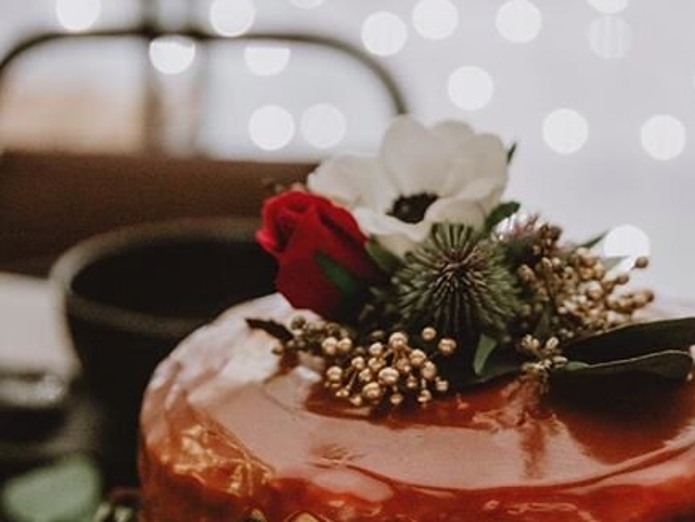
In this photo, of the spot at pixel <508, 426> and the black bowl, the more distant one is the black bowl.
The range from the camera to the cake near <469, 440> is 64.7 centimetres.
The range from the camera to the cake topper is 67.5 centimetres.
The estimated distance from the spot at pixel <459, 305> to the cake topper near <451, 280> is 1.0 centimetres.
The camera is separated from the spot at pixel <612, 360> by 67.7 centimetres.
